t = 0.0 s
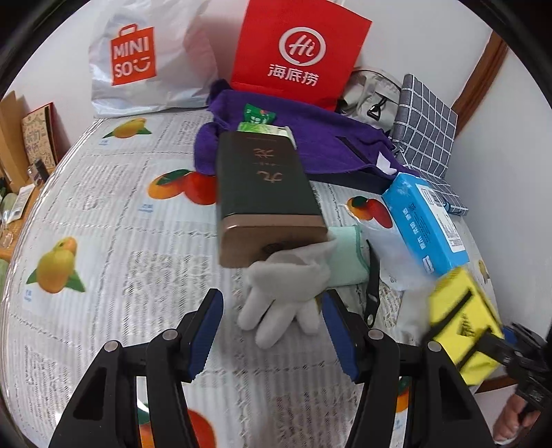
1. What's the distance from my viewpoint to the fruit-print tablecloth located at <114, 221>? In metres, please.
About 0.171 m
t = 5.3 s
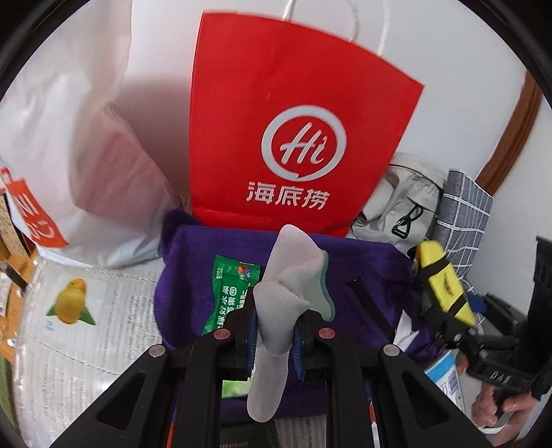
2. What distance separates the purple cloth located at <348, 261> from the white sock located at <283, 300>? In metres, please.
About 0.245 m
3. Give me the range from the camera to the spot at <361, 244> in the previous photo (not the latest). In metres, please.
About 0.229 m
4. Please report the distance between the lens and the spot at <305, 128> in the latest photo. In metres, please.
About 0.177 m
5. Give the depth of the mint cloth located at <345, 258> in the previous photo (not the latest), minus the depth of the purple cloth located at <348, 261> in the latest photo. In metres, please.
-0.090 m
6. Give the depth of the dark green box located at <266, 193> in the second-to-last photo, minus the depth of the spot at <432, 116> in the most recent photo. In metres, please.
-0.110 m
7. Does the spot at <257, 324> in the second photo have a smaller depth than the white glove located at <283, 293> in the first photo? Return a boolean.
True
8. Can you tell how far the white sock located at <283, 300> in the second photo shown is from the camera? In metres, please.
About 0.091 m
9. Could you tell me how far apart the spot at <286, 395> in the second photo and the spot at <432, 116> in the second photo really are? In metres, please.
About 0.488 m
